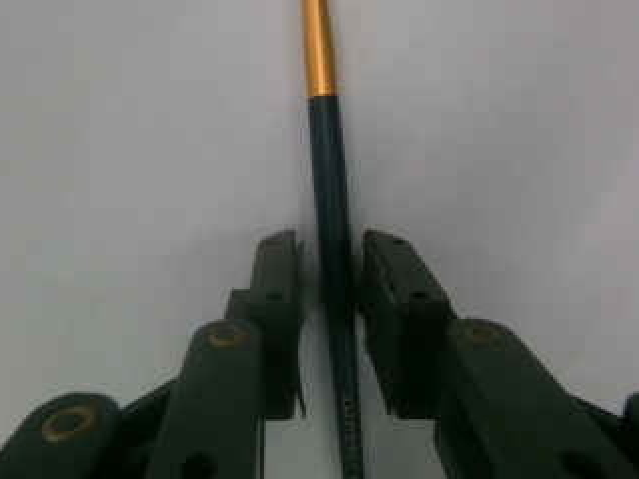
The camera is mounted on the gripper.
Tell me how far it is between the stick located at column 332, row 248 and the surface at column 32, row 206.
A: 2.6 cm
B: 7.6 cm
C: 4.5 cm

B

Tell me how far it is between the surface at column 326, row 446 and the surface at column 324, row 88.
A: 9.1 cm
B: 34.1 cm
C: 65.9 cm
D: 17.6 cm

A

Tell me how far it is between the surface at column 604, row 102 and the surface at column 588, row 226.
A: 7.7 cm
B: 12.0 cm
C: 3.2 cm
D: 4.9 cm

C

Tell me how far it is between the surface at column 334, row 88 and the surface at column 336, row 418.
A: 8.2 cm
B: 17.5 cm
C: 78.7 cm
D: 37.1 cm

A

